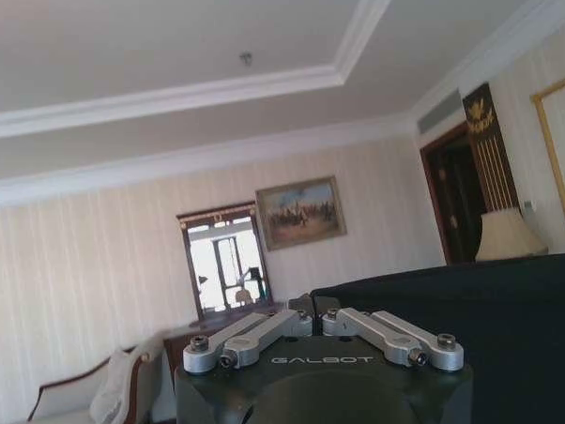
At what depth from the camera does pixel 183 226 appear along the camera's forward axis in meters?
3.491

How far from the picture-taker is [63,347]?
10.878 ft

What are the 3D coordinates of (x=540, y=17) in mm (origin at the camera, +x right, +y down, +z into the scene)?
(1536, -1162, 2181)

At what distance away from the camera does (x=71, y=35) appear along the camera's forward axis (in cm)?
187.7

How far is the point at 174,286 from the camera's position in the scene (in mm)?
3478

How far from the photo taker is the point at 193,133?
10.579 ft

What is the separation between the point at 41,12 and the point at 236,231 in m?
2.248

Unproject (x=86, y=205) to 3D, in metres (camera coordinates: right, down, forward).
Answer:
(-1.832, -0.057, 3.491)

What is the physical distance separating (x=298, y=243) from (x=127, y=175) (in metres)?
1.770

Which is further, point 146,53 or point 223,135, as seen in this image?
point 223,135

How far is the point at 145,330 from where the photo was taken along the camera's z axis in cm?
340.3

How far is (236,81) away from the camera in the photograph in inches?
105.43

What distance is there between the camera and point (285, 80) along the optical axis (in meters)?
2.756

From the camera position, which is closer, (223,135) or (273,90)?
(273,90)

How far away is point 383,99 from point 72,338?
3543 mm

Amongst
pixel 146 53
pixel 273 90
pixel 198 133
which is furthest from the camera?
pixel 198 133

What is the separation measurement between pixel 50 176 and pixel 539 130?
3.950m

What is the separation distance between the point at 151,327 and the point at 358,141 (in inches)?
107.51

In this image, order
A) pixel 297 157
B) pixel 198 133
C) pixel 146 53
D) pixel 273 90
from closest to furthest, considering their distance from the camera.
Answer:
pixel 146 53
pixel 273 90
pixel 198 133
pixel 297 157

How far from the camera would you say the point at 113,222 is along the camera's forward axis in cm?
349.7

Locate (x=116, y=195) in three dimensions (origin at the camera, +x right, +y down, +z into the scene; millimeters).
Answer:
(-1567, -155, 3530)

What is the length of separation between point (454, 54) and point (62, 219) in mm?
3618
